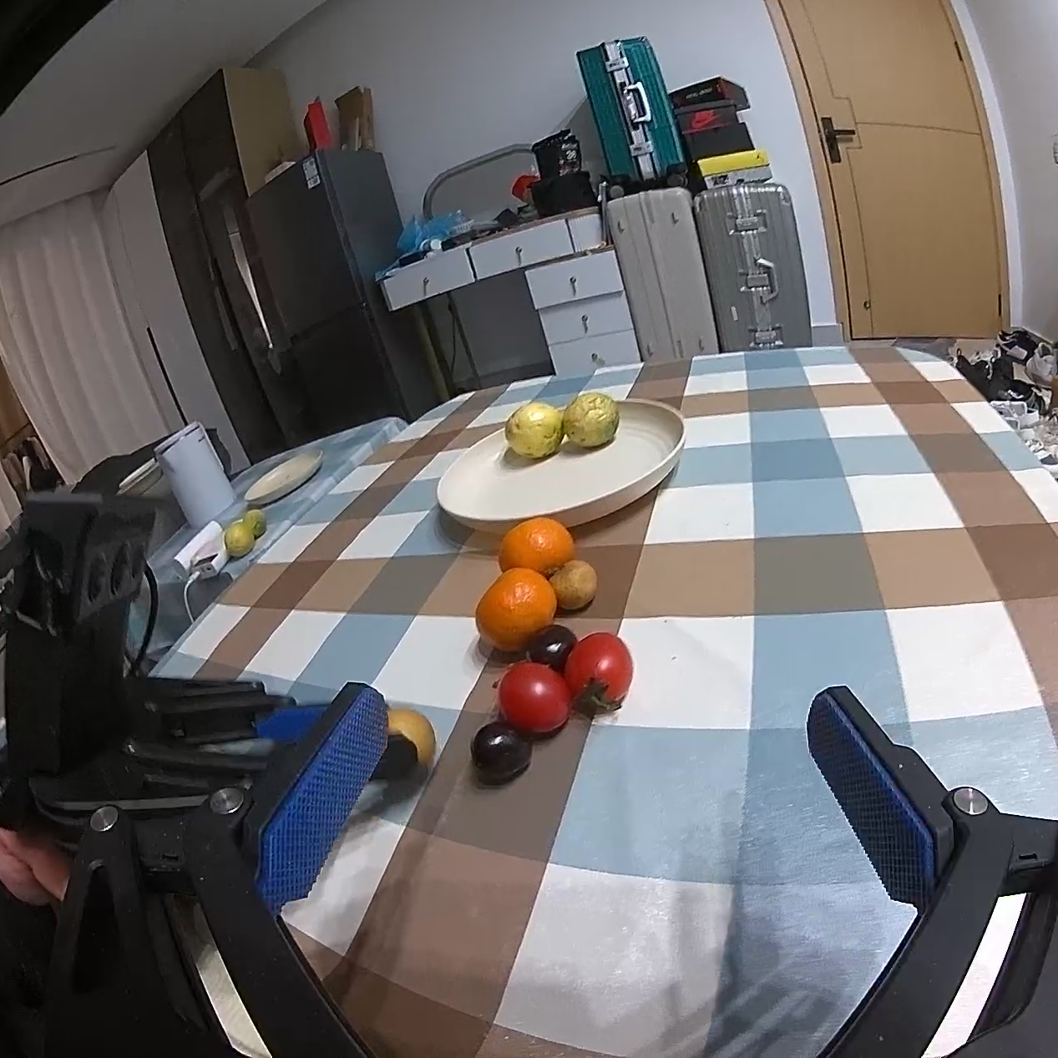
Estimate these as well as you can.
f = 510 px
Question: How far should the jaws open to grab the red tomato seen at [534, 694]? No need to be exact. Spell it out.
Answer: three centimetres

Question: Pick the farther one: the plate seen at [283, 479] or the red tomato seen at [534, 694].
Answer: the plate

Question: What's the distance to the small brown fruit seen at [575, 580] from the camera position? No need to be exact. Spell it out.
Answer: twenty-six centimetres

